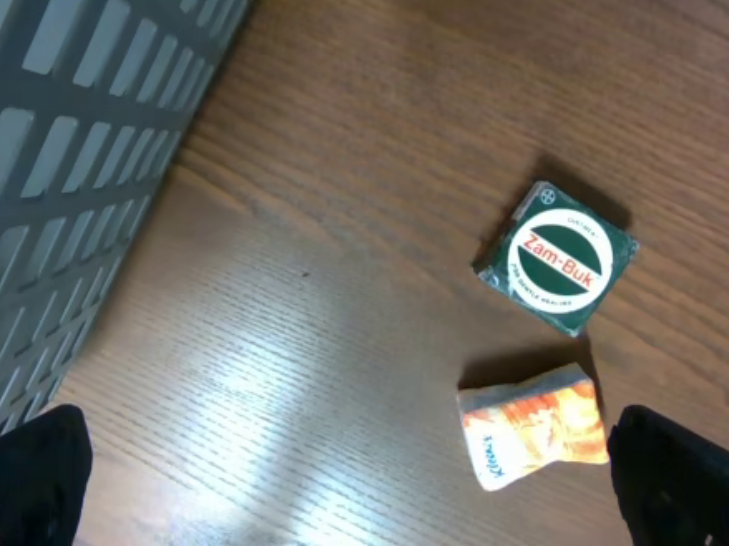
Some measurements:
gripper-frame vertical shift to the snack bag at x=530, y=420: 0.14m down
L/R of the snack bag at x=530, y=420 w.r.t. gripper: right
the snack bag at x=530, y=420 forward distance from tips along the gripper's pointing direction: 0.15m
